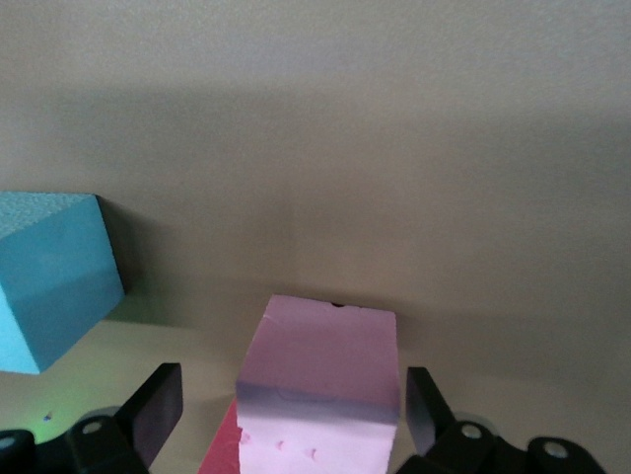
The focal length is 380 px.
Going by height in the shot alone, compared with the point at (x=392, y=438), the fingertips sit higher.
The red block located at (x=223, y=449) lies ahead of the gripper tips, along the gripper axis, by 2.7 centimeters.
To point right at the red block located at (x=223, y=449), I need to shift 3.9 centimeters left and 4.8 centimeters down.
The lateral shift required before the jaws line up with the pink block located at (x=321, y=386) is 1.2 centimeters right.
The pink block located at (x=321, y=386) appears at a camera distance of 13.9 centimeters.
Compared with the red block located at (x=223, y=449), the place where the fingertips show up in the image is higher.
